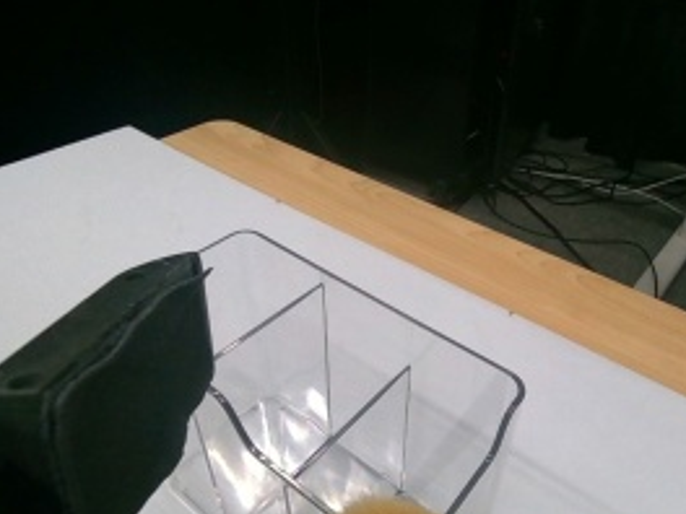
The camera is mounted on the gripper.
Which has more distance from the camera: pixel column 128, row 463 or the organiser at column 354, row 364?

organiser at column 354, row 364

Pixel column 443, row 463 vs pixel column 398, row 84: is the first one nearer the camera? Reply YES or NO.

YES.

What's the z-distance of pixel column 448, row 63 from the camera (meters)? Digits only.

1.446

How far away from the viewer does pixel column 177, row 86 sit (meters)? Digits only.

1.295

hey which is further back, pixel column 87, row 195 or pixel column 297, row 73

pixel column 297, row 73

